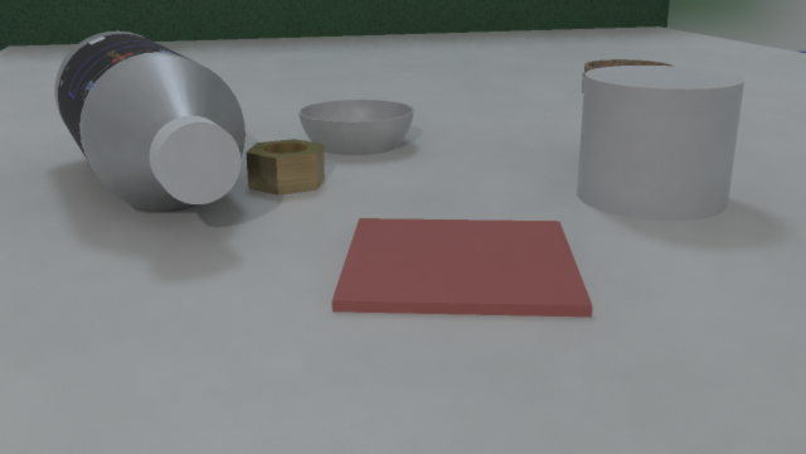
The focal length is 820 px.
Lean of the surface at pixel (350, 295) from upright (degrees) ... 88
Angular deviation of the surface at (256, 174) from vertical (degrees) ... 0
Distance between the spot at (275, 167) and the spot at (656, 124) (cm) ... 16
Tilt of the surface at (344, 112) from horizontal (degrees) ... 71
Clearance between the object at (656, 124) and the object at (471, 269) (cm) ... 3
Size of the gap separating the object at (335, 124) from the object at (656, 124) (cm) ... 10
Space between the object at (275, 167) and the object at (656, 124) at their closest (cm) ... 12
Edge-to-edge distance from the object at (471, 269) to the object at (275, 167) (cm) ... 6
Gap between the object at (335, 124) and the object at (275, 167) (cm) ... 3
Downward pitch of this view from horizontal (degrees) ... 19
